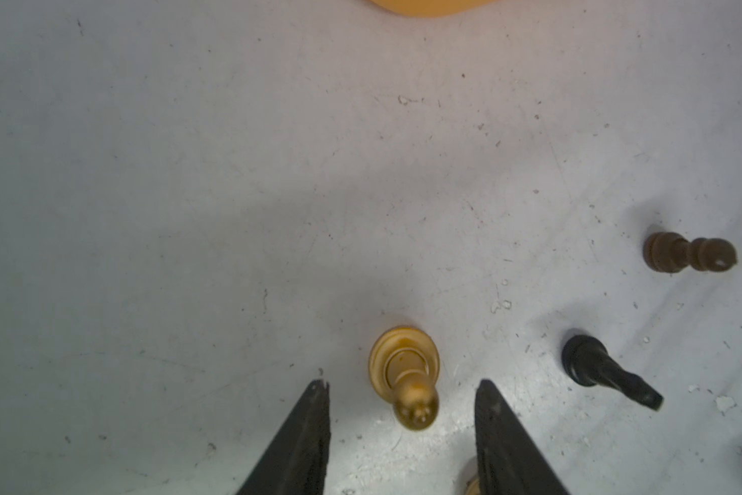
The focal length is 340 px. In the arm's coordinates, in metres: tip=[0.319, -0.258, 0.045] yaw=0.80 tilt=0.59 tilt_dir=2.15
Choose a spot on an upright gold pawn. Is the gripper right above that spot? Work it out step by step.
Upright gold pawn: at (404, 364)
Spot straight below the gripper: (394, 395)
Gap right in the picture ≈ 0.005 m
Gap up in the picture ≈ 0.003 m
Picture right, in the arm's axes = (cos(yaw), sin(yaw)) = (cos(0.80), sin(0.80)) = (0.697, 0.717)
Picture up, in the arm's axes = (-sin(yaw), cos(yaw)) = (-0.717, 0.697)
Move = gap right × picture right + gap up × picture up = 0.005 × (0.697, 0.717) + 0.003 × (-0.717, 0.697) = (0.001, 0.006) m
New position = tip + move = (0.319, -0.258) + (0.001, 0.006) = (0.320, -0.252) m
Length of the move = √(0.001² + 0.006²) = 0.006 m
Lined up (within 0.02 m)? 0.006 < 0.02, so yes
